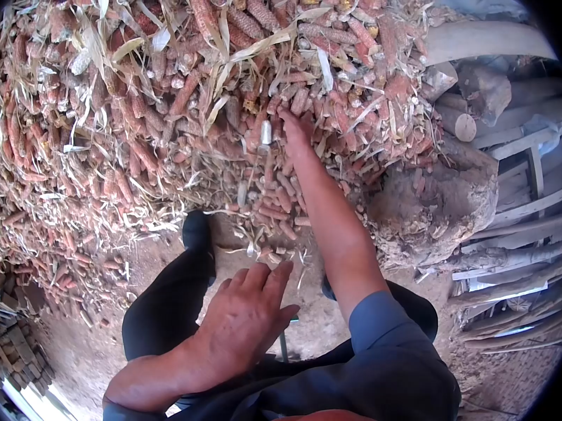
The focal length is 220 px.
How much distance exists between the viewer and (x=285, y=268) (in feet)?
0.841

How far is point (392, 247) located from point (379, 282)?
1.582 feet

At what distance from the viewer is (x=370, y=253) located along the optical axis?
32.1cm

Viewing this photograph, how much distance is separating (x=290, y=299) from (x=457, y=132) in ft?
2.949

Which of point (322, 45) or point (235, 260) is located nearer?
point (322, 45)

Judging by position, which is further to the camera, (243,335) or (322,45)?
(322,45)

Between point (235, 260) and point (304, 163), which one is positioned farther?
point (235, 260)

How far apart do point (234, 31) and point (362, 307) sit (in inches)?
17.25

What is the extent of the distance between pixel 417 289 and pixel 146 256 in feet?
4.115

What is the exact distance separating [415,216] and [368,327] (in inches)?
16.74

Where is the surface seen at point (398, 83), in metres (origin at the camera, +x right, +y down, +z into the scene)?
(0.259, -0.271, 0.355)

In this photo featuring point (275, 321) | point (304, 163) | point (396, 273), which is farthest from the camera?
point (396, 273)

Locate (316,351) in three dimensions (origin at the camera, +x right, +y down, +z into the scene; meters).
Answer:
(0.175, 0.645, 0.832)

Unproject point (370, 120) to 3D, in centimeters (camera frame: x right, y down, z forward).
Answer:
(23.5, -22.9, 48.9)

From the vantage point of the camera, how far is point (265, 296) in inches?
8.69

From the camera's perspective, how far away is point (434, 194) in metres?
0.568

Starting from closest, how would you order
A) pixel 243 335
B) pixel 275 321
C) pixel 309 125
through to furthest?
pixel 243 335, pixel 275 321, pixel 309 125

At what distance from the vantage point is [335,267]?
1.100 ft

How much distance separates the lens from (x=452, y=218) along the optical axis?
0.508 m

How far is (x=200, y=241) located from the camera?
67.4 cm

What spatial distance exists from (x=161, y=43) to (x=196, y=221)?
0.560 m

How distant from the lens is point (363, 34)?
0.287 metres

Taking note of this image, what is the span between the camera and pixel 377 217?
0.663 m
